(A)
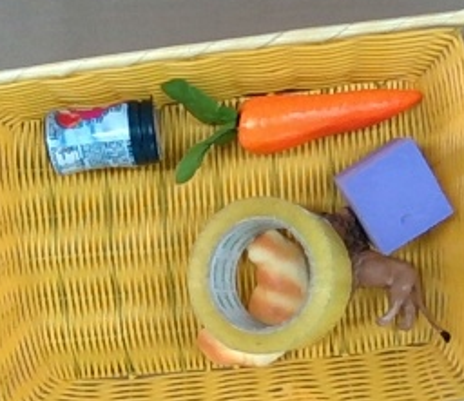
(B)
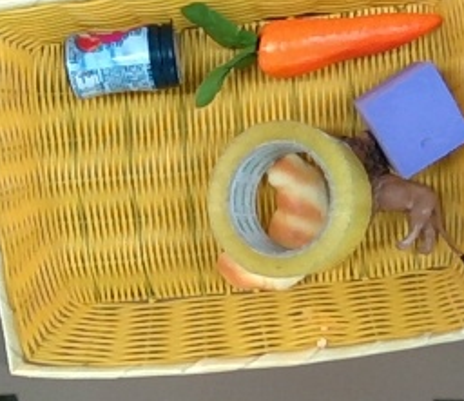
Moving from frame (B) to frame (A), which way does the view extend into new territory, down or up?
up
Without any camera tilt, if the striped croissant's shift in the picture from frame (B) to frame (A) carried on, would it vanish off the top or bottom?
bottom
